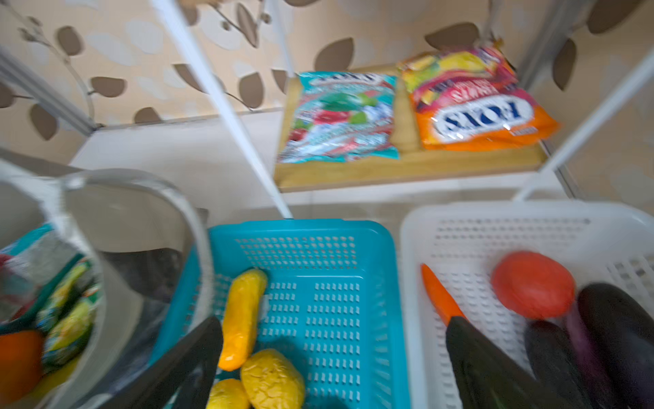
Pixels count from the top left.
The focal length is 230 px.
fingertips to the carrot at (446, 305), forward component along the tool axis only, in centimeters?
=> approximately 13.9 cm
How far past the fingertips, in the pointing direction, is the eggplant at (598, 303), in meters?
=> approximately 0.103 m
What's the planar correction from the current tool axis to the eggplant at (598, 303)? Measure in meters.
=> right by 0.277 m, then down by 0.112 m
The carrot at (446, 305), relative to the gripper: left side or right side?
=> right
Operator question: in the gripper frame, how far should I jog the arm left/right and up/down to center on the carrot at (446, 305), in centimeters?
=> right by 14.3 cm, then down by 15.7 cm
